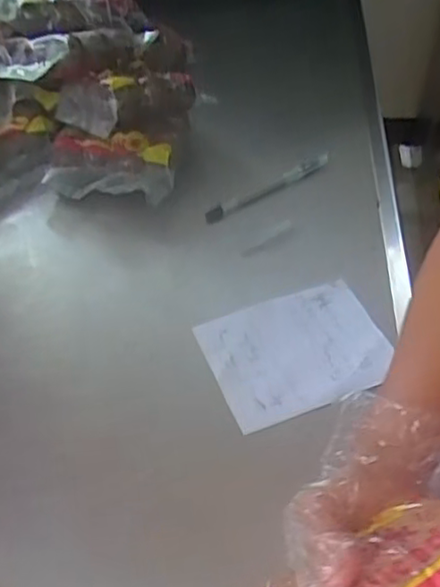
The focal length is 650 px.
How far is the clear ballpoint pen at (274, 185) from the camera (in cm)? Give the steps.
Edges: (204, 220), (328, 159)
Real span across the view ≈ 13.3 cm
Span in pixels = √((328 − 204)² + (220 − 159)²) = 138 px
Depth = focal length × real span ÷ span in pixels = 650 × 13.3 ÷ 138 = 62.6 cm
